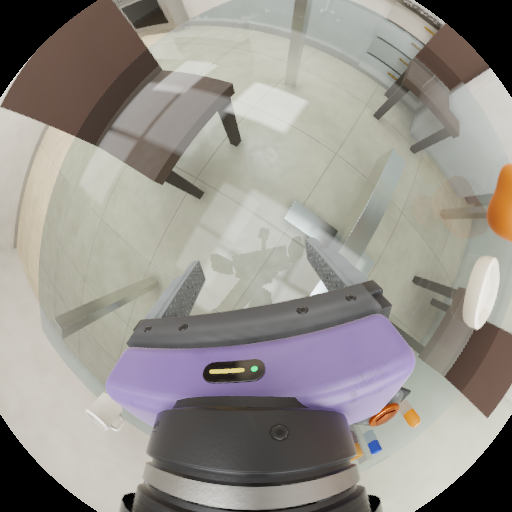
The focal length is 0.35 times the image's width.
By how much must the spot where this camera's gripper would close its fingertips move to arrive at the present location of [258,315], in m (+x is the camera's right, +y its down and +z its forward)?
(0.004, 0.019, -0.116)

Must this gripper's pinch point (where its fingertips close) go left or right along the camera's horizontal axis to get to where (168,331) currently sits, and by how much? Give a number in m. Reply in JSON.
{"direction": "left", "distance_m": 0.035}

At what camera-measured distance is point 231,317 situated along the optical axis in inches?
2.81

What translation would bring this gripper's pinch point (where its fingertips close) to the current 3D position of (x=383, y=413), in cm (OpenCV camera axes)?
(25.2, 30.4, 0.7)

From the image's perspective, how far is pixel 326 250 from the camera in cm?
13.7

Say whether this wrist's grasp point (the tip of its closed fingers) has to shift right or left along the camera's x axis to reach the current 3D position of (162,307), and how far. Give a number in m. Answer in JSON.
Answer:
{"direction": "left", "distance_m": 0.060}

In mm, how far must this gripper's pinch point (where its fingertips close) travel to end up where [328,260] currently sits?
83

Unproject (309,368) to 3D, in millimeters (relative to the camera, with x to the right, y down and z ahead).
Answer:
(15, 31, 41)

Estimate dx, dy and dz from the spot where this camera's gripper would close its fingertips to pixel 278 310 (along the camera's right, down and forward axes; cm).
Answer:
(1.2, 1.8, -11.6)

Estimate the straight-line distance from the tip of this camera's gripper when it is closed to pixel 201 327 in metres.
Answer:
0.12

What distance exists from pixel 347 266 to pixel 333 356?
78mm

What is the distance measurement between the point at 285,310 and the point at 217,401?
1.71 inches

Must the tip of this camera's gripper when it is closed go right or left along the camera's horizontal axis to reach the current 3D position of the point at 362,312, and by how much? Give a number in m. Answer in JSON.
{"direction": "right", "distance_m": 0.041}

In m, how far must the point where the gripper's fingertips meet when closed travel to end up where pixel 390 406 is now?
0.39

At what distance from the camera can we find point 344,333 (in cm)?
4.9

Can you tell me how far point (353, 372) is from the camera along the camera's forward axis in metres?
0.04
